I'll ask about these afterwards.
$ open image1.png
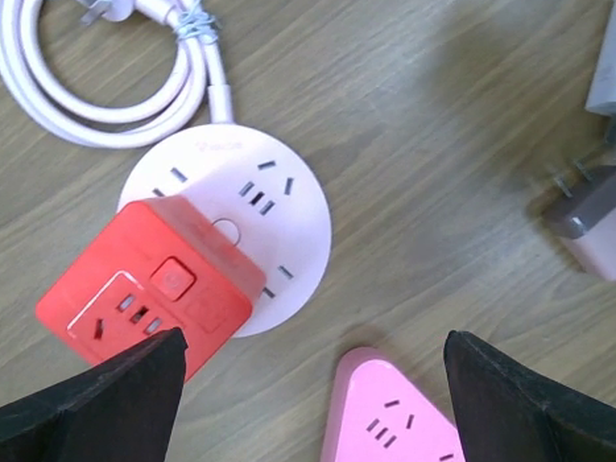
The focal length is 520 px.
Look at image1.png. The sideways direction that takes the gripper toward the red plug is left.
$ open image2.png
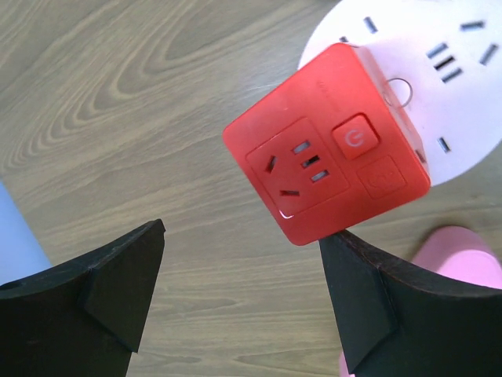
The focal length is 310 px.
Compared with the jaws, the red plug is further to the right in the image.
